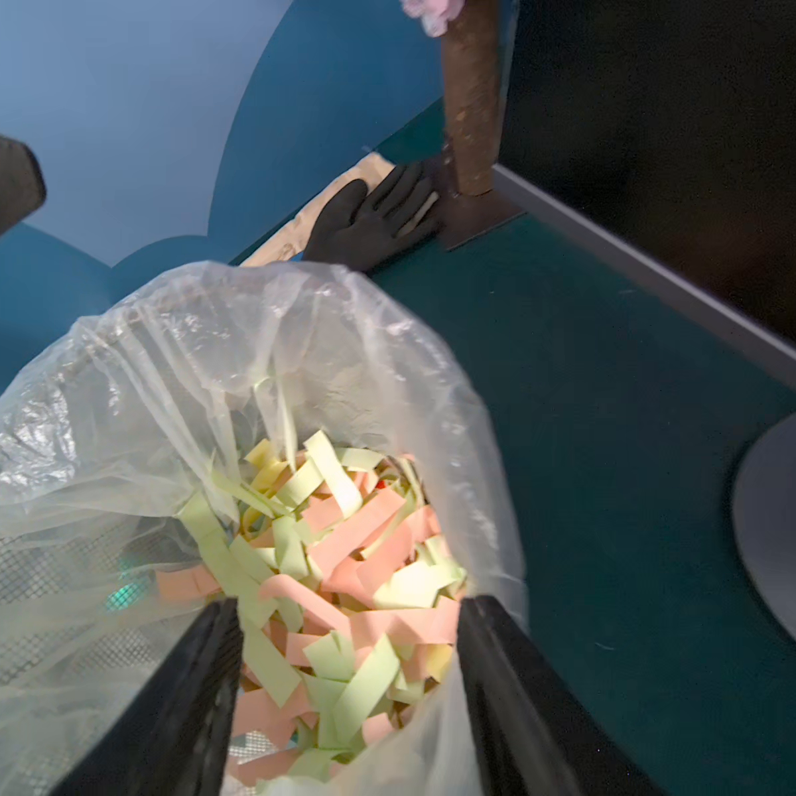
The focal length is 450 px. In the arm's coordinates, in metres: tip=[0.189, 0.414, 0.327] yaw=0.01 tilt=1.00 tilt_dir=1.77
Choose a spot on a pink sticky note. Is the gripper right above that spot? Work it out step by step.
Pink sticky note: at (355, 529)
Where the gripper would land: (441, 638)
Offset right in the picture ≈ -0.053 m
Offset up in the picture ≈ 0.064 m
Picture right, in the arm's axes = (cos(yaw), sin(yaw)) = (cos(0.01), sin(0.01)) = (1.000, 0.010)
Picture up, in the arm's axes = (-sin(yaw), cos(yaw)) = (-0.010, 1.000)
Move = offset right * picture right + offset up * picture up = -0.053 * (1.000, 0.010) + 0.064 * (-0.010, 1.000) = (-0.054, 0.063) m
New position = tip + move = (0.189, 0.414) + (-0.054, 0.063) = (0.135, 0.477) m
Length of the move = sqrt((-0.054)^2 + 0.063^2) = 0.083 m
Lined up (within 0.02 m)? 0.083 >= 0.02, so no
